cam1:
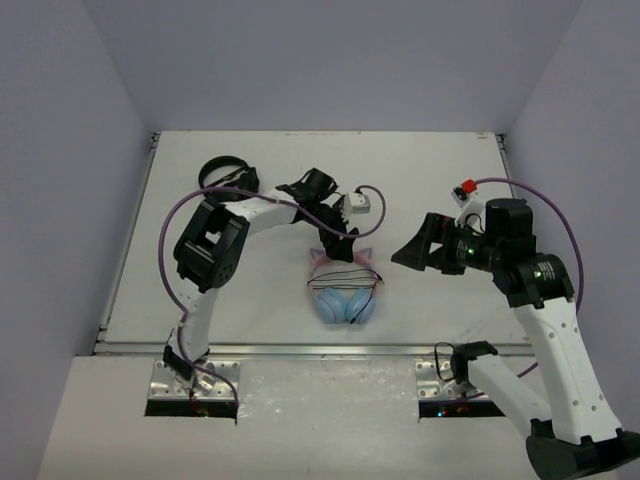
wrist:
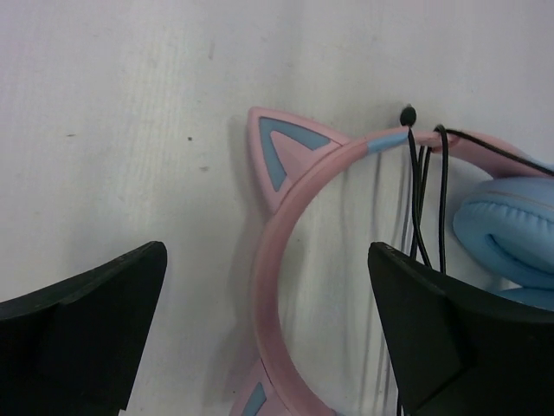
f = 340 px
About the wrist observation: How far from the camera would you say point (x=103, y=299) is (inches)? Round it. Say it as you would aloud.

Four inches

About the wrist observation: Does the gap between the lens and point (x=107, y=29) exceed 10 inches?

No

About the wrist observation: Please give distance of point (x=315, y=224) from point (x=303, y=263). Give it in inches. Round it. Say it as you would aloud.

One inch

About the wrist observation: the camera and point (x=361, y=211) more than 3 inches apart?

Yes

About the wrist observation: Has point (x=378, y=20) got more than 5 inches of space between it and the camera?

Yes

